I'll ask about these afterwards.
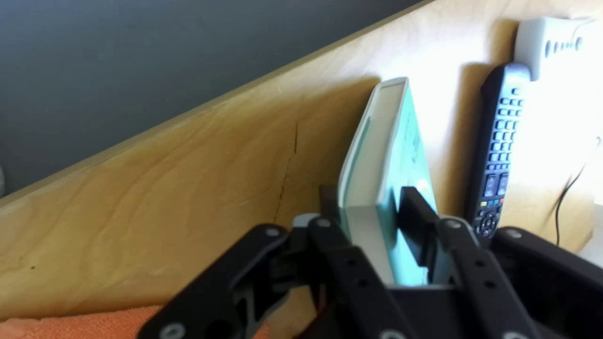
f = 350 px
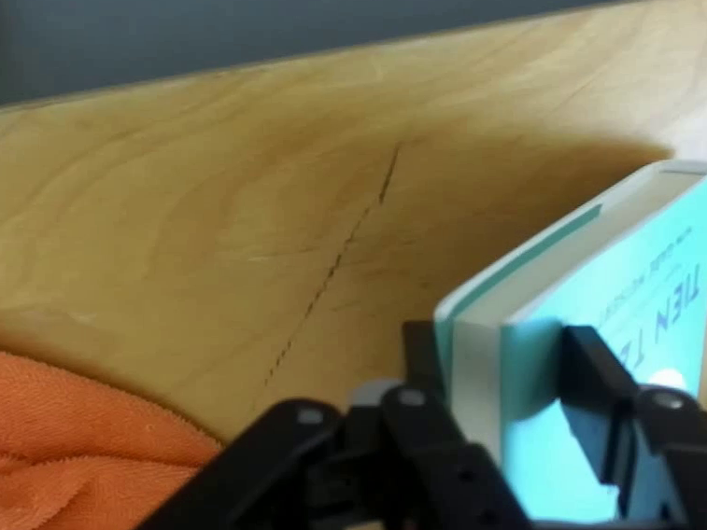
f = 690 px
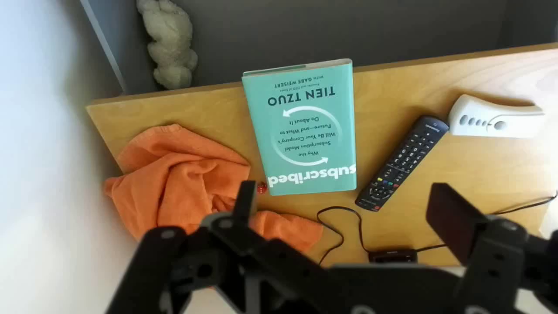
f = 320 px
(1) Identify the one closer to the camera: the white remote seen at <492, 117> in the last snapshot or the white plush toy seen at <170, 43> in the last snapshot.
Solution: The white remote
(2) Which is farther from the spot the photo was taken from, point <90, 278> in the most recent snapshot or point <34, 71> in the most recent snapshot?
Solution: Point <90, 278> in the most recent snapshot
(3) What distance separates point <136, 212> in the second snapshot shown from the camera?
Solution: Around 24.3 cm
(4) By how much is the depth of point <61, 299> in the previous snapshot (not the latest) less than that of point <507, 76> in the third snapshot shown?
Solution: 20.5 cm
